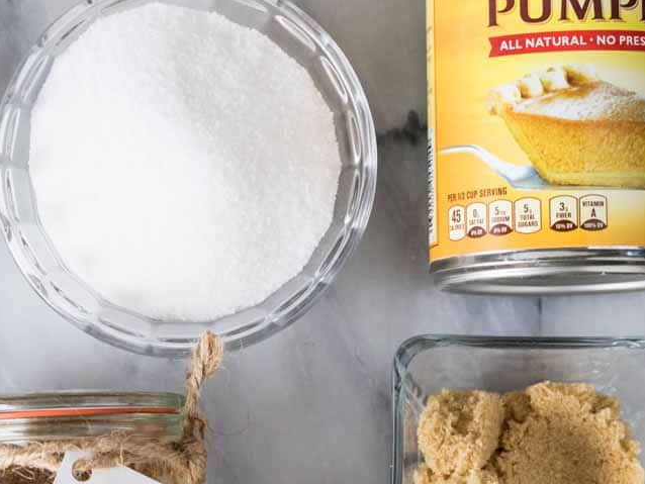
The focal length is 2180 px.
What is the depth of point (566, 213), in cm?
56.0
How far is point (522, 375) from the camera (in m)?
0.595
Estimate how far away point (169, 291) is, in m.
0.579
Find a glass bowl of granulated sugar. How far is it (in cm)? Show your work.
Location: (181, 163)
Edges: (7, 238), (360, 82)
Size in the image = √((360 - 7)² + (238 - 82)²) = 386 px
Actual size ≈ 10.3 cm
Depth = focal length · actual size / size in the image = 2180 · 10.3 / 386 = 58.2 cm
